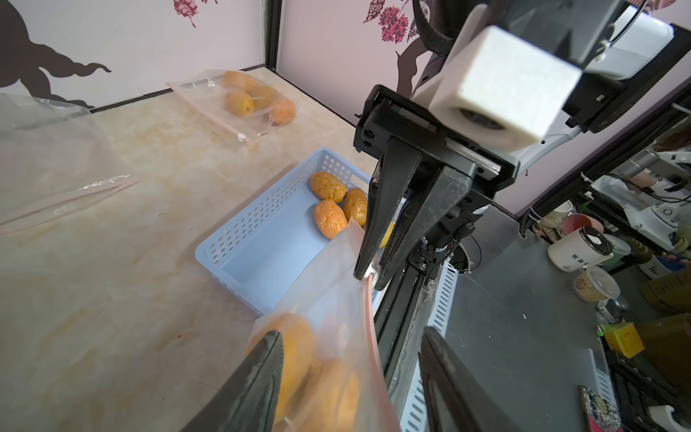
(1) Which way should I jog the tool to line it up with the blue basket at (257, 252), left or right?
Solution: For the blue basket at (257, 252), it's left.
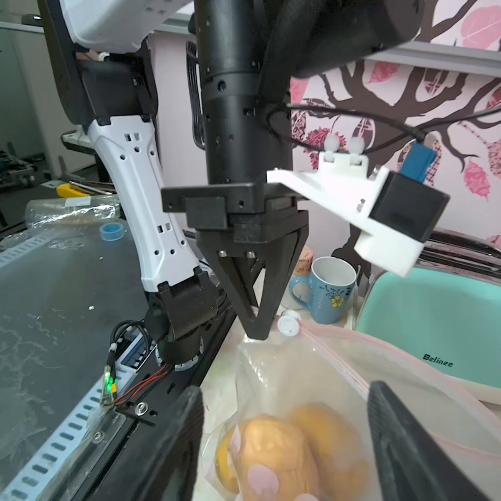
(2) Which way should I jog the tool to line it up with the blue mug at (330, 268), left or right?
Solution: For the blue mug at (330, 268), it's right.
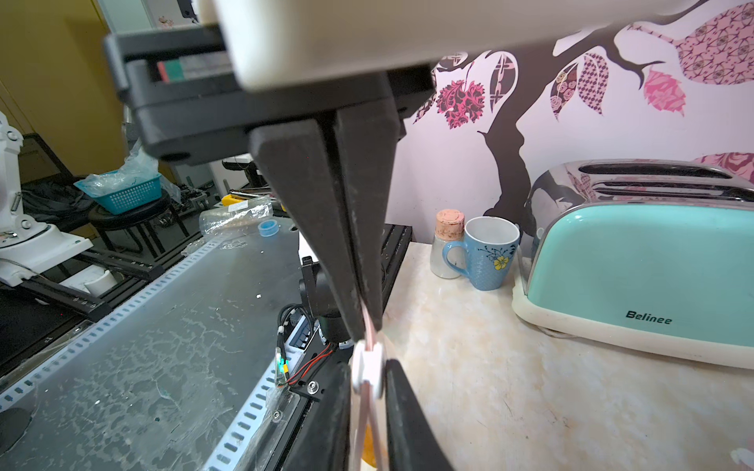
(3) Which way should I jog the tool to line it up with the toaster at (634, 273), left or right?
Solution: For the toaster at (634, 273), it's right.
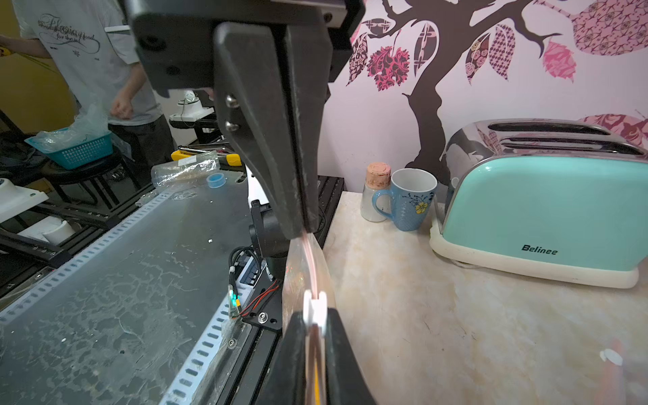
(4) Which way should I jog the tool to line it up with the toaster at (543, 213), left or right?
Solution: For the toaster at (543, 213), it's right.
